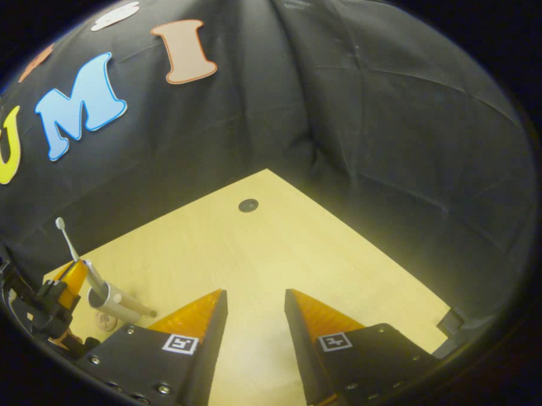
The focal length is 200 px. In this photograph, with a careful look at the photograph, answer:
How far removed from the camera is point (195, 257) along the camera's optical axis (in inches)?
15.34

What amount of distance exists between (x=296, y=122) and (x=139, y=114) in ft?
1.629

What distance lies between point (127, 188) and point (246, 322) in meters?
0.537

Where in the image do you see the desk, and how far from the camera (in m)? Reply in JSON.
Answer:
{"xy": [253, 248], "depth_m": 0.392}

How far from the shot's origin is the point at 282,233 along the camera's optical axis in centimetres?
41.6

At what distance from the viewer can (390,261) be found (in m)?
0.305

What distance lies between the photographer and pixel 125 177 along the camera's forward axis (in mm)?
465

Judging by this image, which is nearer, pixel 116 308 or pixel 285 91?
pixel 116 308

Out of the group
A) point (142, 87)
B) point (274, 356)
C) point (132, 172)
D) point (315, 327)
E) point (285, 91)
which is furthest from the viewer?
point (285, 91)

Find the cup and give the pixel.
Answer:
(105, 296)

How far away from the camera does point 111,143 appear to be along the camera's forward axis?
394 mm

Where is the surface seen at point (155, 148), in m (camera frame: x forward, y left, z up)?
(0.478, 0.325, 0.189)

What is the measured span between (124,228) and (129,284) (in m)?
0.303

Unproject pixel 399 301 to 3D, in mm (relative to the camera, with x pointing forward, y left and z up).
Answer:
(233, -222, -174)

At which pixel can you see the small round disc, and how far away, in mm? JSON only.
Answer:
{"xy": [106, 322], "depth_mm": 215}

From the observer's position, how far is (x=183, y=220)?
514 mm

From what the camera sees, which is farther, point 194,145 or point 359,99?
point 194,145

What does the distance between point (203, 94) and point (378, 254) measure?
2.069 feet

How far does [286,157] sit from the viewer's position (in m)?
0.698

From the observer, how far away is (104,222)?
19.16 inches
